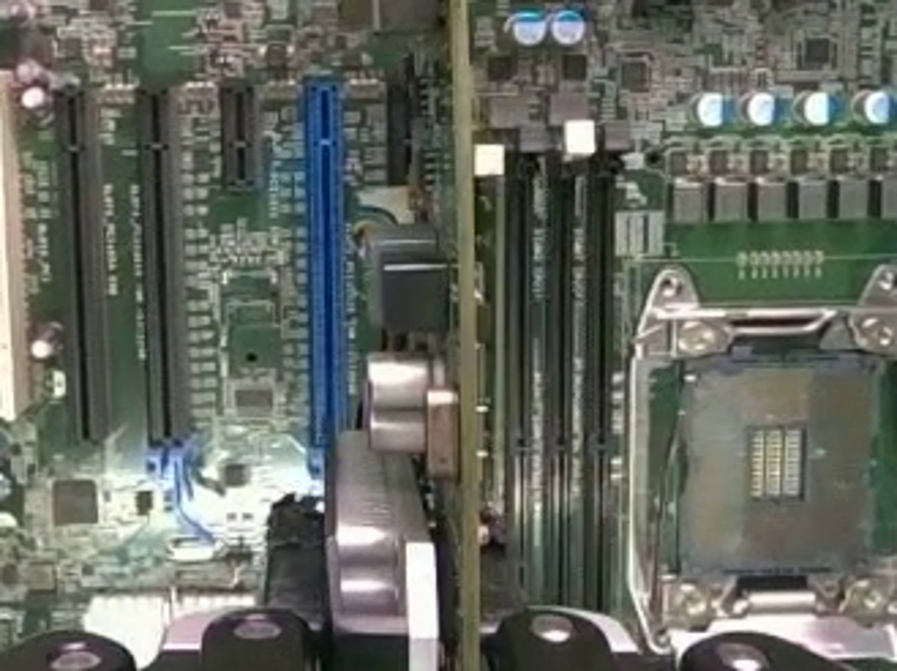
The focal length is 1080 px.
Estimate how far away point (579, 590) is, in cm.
27.7
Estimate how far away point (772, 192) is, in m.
0.263
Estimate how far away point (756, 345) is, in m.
0.272
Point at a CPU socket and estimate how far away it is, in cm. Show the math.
Pixel: (775, 415)
Opposite edges: (776, 308), (780, 613)
Size in pixels = √((780 − 776)² + (613 − 308)²) = 305 px
True size ≈ 7.9 cm
Depth = focal length × true size / size in pixels = 1080 × 7.9 / 305 = 28.0 cm
